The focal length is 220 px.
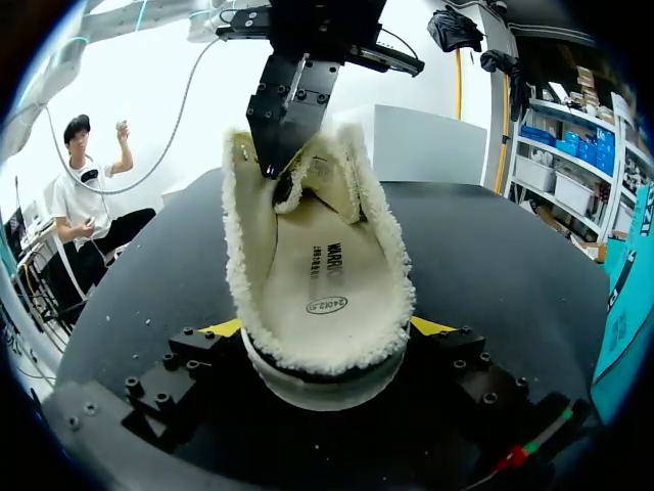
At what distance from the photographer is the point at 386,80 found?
3.869 ft

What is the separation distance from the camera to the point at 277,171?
116 millimetres

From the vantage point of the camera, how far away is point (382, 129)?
320 mm

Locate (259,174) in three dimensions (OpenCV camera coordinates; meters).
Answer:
(-0.045, -0.044, 0.125)

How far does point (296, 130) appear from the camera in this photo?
0.348 feet

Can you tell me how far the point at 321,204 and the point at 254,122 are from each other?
0.260 feet

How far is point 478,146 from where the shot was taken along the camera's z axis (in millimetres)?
360

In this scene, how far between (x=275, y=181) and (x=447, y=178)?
1.289 ft

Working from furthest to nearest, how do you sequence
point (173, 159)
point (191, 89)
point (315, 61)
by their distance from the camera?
point (173, 159) > point (191, 89) > point (315, 61)

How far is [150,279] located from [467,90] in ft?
8.022

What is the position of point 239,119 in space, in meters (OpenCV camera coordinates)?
(-0.613, -0.838, 1.169)

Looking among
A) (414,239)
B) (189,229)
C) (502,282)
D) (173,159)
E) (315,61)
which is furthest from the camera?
(173,159)

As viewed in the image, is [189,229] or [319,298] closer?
[319,298]

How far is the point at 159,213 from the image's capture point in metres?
0.286

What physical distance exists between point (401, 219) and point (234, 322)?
205mm

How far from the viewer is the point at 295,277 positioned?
0.114m

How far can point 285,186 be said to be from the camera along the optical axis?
138 mm

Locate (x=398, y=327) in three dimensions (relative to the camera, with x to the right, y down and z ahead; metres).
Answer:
(0.022, 0.027, 0.063)

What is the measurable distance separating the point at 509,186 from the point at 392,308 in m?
2.389

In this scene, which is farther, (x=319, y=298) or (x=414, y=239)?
(x=414, y=239)

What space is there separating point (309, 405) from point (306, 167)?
132mm

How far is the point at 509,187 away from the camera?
5.079 ft

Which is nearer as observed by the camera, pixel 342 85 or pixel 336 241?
pixel 336 241
